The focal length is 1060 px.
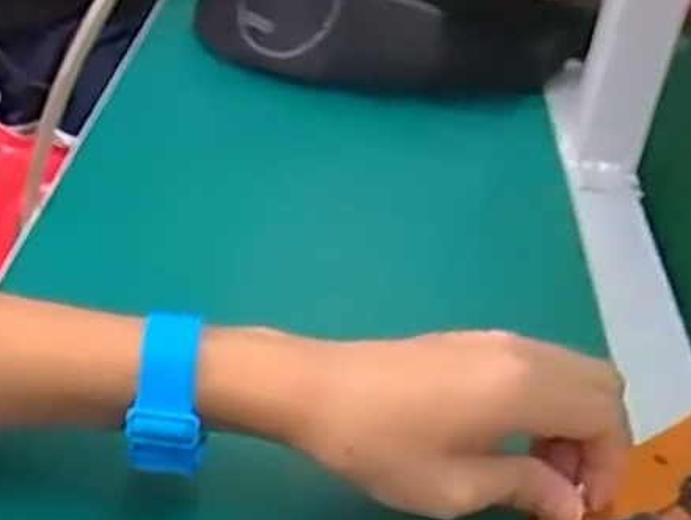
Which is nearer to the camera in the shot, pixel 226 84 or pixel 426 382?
pixel 426 382

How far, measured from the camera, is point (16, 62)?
1.014m

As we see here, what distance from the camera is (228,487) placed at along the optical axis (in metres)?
0.408

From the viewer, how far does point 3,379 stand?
36.1 centimetres

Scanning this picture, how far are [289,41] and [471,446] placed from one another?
472 mm

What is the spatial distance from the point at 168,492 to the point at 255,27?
46.5cm

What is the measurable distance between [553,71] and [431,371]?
50.4cm

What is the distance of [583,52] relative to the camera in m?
0.820

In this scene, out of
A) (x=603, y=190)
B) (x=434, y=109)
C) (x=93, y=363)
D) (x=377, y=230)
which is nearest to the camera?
(x=93, y=363)

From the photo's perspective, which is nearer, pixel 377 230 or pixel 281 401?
pixel 281 401

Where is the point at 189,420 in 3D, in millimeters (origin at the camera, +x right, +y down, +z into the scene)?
(-54, 55, 360)

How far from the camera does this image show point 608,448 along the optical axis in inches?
15.26

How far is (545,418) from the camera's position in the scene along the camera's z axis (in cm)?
37.0

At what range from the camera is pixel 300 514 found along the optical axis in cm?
41.1

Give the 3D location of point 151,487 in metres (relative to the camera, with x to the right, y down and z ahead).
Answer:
(-0.075, 0.088, 0.404)

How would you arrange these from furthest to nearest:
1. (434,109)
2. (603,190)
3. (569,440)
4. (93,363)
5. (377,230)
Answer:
(377,230), (434,109), (603,190), (569,440), (93,363)

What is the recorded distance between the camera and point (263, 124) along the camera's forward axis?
806 mm

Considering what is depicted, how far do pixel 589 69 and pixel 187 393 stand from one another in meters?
0.532

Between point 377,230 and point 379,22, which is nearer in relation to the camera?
point 379,22

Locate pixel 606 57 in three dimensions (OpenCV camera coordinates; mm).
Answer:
(186, -145, 797)

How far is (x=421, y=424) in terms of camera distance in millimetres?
366

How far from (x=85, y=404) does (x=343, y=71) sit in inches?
17.48

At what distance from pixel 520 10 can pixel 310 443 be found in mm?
513
